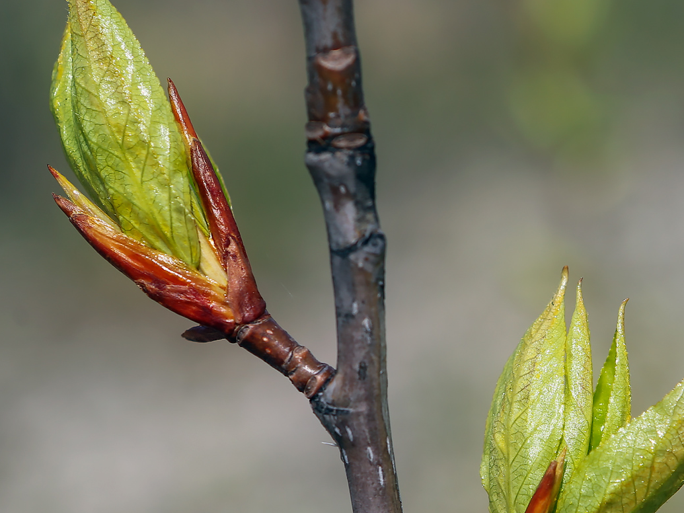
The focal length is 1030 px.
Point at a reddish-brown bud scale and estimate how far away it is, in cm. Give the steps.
Location: (220, 221)
Edge pixels: (170, 78), (253, 321)
Apparent size = √((253 - 170)² + (321 - 78)²) = 257 px
True size ≈ 2.2 cm
Distance from the camera = focal length · true size / apparent size = 1030 · 2.2 / 257 = 8.8 cm
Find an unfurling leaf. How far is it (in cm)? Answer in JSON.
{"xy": [585, 463], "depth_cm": 9.1}
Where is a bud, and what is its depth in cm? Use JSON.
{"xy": [143, 172], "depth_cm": 8.8}
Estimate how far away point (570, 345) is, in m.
0.095
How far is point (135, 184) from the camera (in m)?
0.089
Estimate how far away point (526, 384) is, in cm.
9.4
